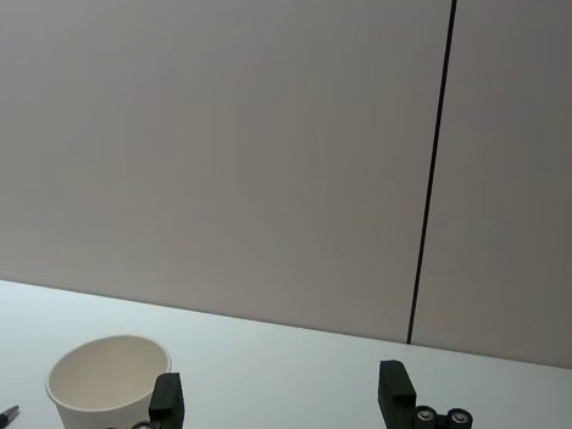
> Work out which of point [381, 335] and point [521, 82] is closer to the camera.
point [521, 82]
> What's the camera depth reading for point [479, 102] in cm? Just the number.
45.9
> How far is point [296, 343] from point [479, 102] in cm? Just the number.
32.8
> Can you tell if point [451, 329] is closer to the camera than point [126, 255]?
yep
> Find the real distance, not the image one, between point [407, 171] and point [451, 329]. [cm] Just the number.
19.3
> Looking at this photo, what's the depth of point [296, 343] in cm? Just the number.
57.1
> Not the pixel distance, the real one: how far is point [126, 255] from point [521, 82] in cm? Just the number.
50.2
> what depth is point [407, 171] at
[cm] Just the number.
49.9
